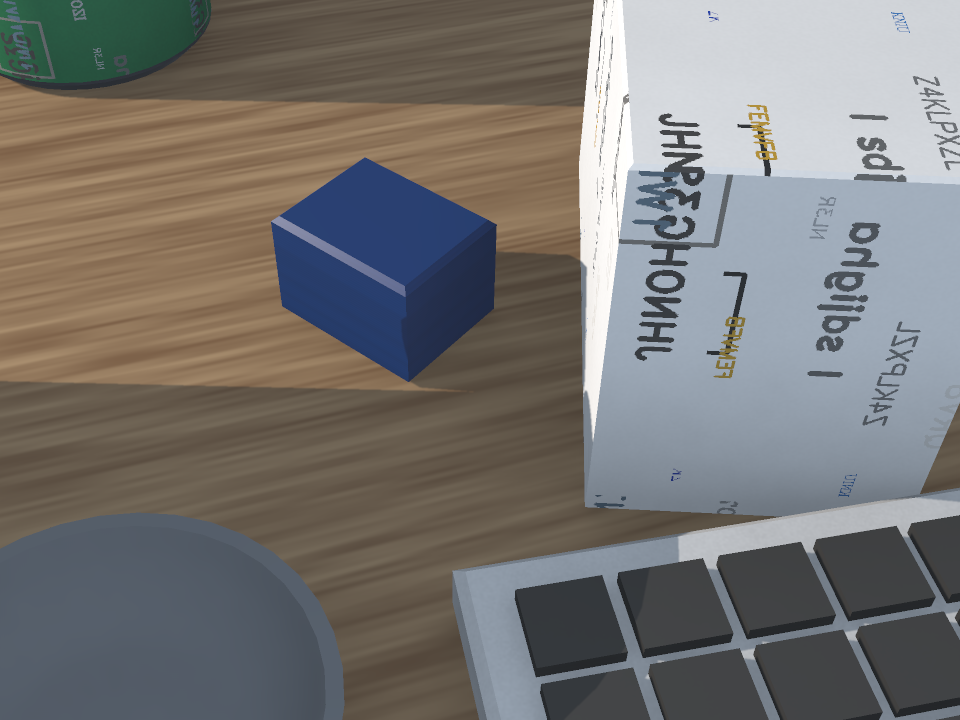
closer to camera: the spot at column 270, row 205 or the block at column 386, row 266?
1: the spot at column 270, row 205
2: the block at column 386, row 266
=> 2: the block at column 386, row 266
How far into the scene is the spot at column 585, row 588, counting from the camera?
1: 21.7 centimetres
2: 40.8 centimetres
=> 1: 21.7 centimetres
When you look at this picture and think about how far things are from the camera, which would you say is nearer, the spot at column 281, row 243 or the spot at column 926, row 503?
1: the spot at column 926, row 503
2: the spot at column 281, row 243
=> 1: the spot at column 926, row 503
Compute the depth of the spot at column 138, row 458 in camera coordinates.
1: 5.5 centimetres
2: 25.8 centimetres
3: 15.5 centimetres
4: 9.3 centimetres
=> 2: 25.8 centimetres
Would you say the spot at column 490, row 260 or the spot at column 210, row 536 is farther from the camera?
1: the spot at column 210, row 536
2: the spot at column 490, row 260
=> 2: the spot at column 490, row 260
Taking depth into account, what's the distance between the spot at column 270, row 205 and the block at column 386, row 266?
1: 1.5 centimetres
2: 7.2 centimetres
3: 3.3 centimetres
=> 2: 7.2 centimetres
